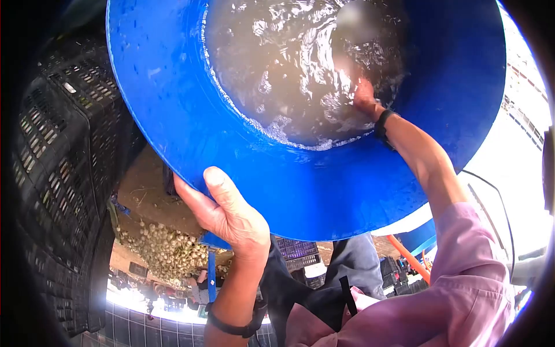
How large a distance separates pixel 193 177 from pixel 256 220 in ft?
0.264

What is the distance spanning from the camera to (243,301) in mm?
194

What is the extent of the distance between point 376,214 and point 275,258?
443mm

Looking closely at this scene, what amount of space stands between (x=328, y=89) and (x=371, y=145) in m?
0.216

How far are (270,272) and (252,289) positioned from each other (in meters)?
0.396

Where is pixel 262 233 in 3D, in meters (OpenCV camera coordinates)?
(-0.024, 0.069, 0.184)

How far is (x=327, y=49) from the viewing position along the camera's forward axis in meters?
0.326

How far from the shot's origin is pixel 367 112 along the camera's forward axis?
0.389 metres

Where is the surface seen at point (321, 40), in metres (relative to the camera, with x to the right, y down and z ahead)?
(0.081, -0.286, 0.309)

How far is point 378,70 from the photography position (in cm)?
38.1

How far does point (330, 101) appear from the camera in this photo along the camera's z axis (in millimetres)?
400

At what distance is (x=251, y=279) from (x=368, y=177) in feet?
1.184

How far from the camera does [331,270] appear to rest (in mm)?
437

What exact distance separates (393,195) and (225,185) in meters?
0.371

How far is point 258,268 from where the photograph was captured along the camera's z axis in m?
0.194

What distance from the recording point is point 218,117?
307 mm

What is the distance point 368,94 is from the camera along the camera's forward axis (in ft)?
1.297

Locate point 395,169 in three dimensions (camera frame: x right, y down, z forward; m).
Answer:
(0.293, -0.001, 0.408)
